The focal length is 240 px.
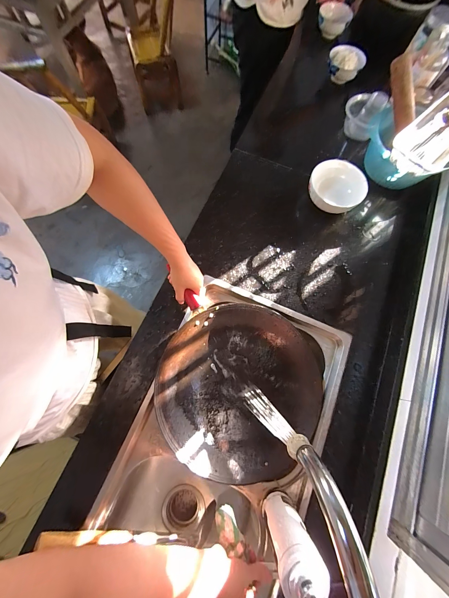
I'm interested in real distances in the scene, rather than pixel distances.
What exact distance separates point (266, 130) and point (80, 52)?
151.0cm

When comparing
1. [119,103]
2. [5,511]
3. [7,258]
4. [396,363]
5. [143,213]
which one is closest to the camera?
[7,258]

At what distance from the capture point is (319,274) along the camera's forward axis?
24.02 inches

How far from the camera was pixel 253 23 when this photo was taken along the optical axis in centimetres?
88.8

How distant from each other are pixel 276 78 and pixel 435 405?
4.035 ft

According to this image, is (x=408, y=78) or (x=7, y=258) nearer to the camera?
(x=7, y=258)

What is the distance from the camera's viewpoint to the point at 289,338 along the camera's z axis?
588mm

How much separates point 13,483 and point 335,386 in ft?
3.11

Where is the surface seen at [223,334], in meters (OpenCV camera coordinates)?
(-0.003, 0.087, 0.571)

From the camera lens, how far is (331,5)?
81.2 cm

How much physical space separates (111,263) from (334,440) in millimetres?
1356

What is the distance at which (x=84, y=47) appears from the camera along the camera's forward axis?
5.321 ft

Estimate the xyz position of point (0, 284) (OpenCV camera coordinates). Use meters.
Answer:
(-0.206, -0.014, 0.217)

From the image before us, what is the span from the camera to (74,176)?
0.888ft

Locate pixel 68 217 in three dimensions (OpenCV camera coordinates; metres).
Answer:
(-0.987, -0.516, 1.485)

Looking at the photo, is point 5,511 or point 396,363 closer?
point 396,363

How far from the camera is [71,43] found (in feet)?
5.31

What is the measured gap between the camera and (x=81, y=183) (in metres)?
0.29

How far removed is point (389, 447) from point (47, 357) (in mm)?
609

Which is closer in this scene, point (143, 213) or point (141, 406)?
point (143, 213)

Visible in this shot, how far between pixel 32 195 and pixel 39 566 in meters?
0.39

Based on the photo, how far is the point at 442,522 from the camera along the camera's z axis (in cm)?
33.4

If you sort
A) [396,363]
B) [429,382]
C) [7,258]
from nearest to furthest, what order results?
[7,258], [429,382], [396,363]
